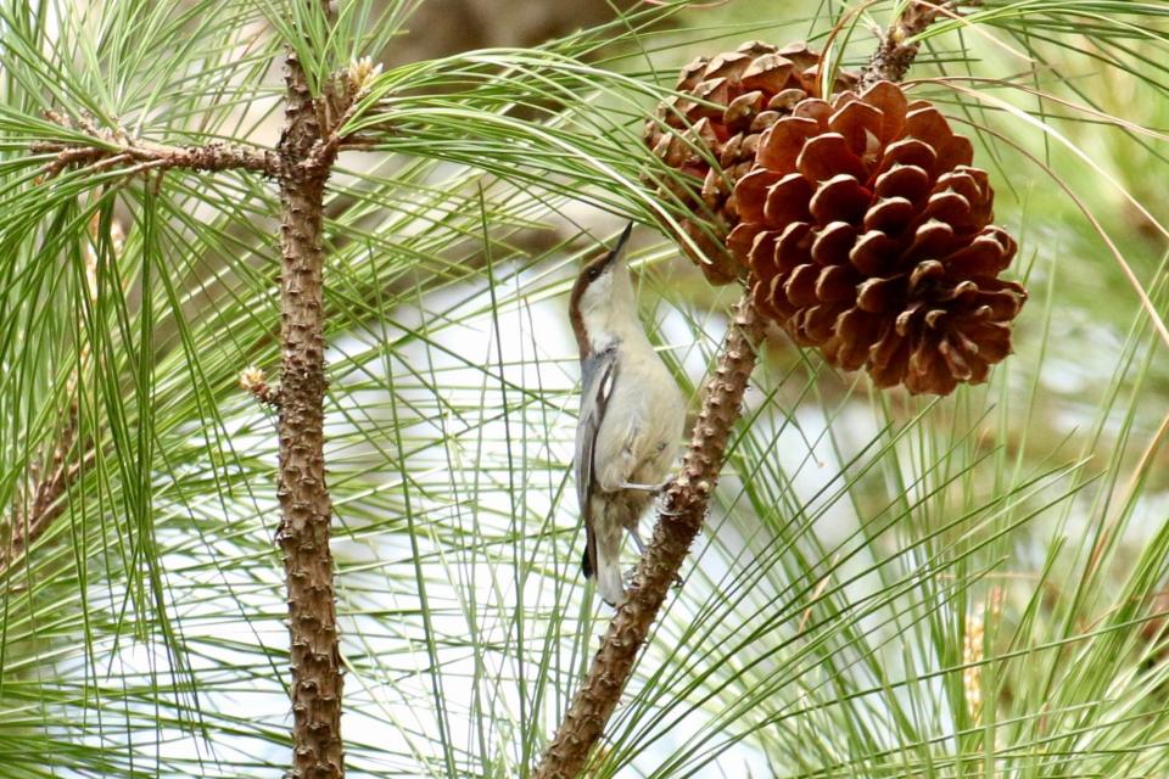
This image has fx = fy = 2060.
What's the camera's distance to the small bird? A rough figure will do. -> 56 centimeters
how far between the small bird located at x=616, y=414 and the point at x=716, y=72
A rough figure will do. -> 19 centimeters
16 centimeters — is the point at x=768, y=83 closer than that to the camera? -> no
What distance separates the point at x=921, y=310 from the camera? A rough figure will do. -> 36 centimeters
